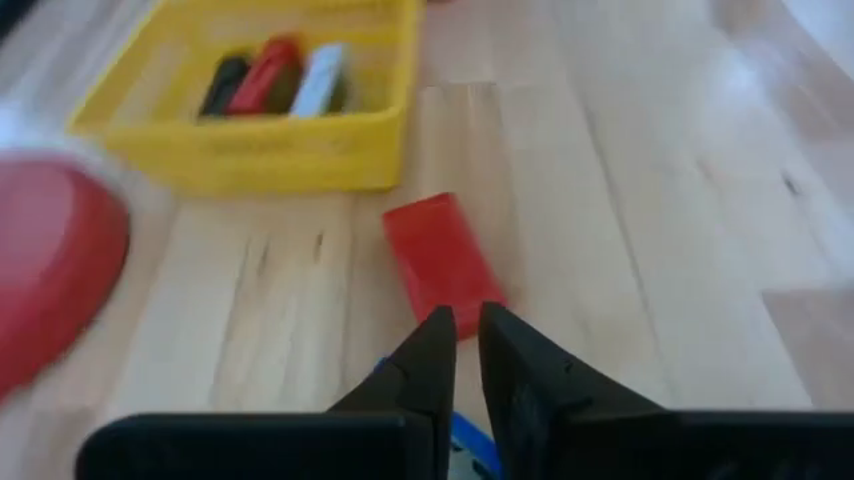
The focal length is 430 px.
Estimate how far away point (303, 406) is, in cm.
16.6
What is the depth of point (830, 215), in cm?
18.0
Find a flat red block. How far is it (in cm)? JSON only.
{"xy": [438, 260], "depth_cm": 17.4}
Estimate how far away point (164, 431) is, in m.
0.034
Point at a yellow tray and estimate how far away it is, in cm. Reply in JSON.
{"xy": [240, 140], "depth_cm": 17.8}
